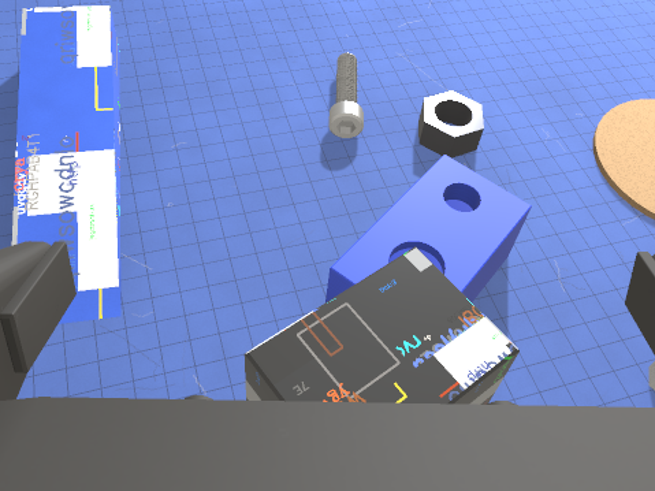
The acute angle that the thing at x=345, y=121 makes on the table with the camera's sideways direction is 89°.
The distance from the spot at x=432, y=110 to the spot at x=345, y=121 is 2 in.
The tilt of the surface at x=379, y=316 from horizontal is 0°.
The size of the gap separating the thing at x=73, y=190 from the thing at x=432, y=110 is 6 in.
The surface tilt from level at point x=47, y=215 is 10°.
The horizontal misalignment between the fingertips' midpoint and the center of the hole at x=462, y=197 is 5 in.
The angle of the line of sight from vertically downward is 37°.
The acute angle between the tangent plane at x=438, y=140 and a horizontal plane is 90°.
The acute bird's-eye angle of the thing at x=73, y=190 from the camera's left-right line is 79°.
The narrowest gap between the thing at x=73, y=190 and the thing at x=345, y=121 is 4 in.
